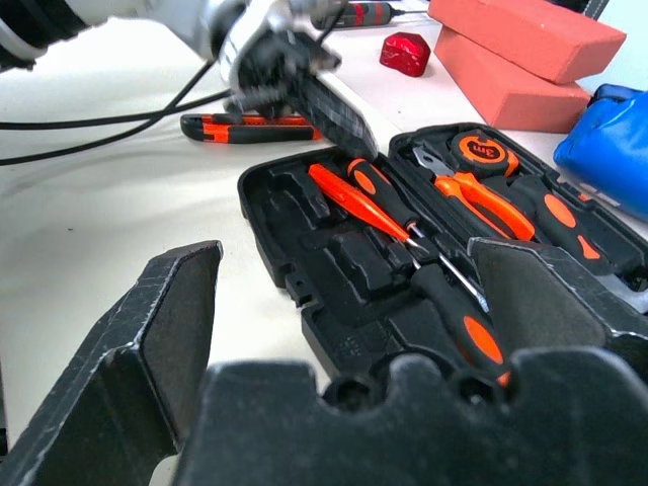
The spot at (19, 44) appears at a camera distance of 25.2 centimeters.
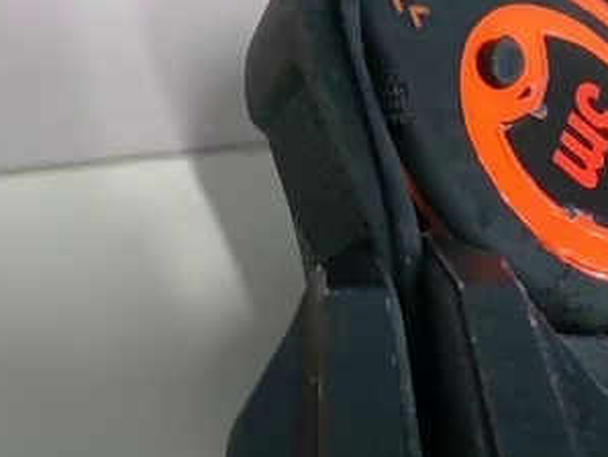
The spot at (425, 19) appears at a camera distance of 11.4 centimeters.
